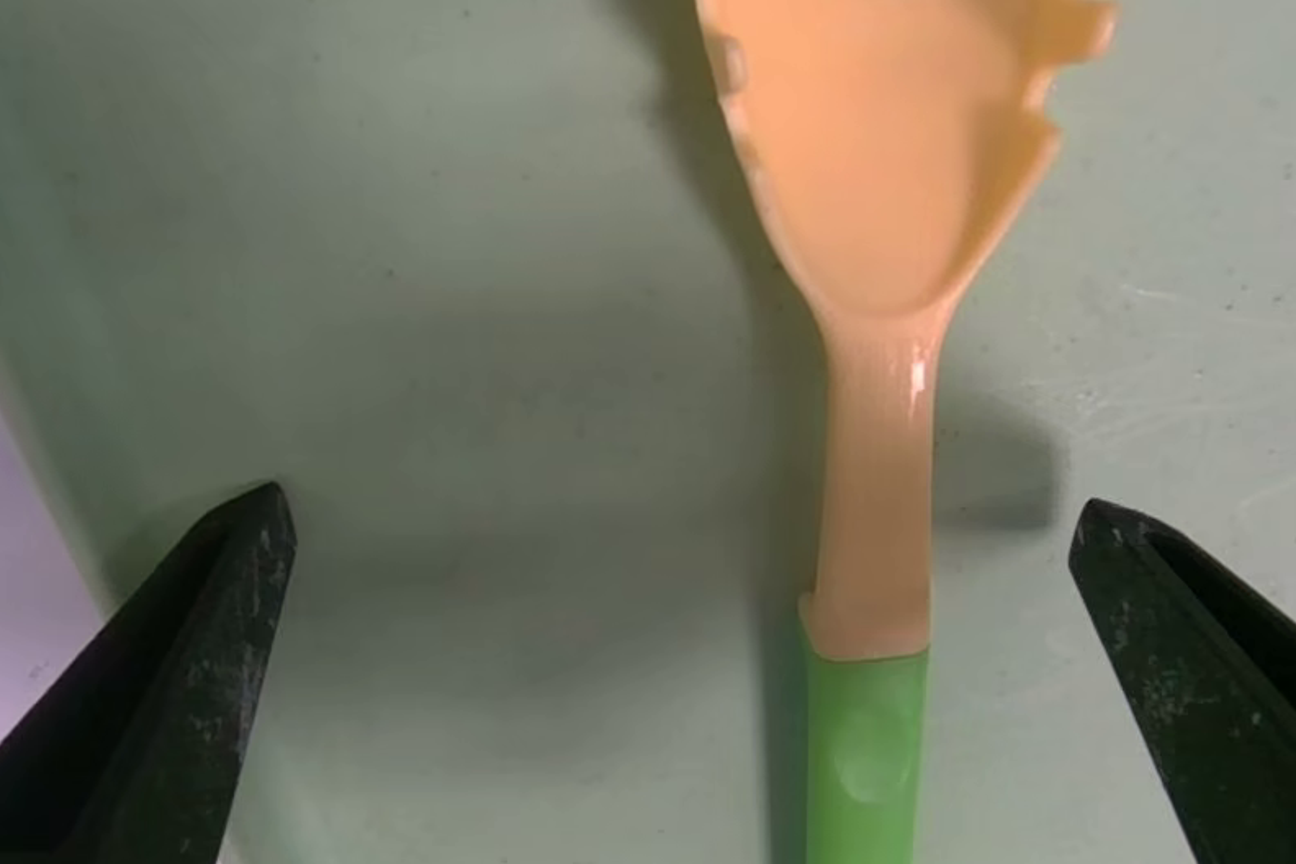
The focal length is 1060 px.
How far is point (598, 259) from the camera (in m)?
0.11
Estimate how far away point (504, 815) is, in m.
0.14
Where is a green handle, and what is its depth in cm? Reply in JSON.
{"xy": [864, 693], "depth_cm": 12.4}
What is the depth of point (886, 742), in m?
0.13
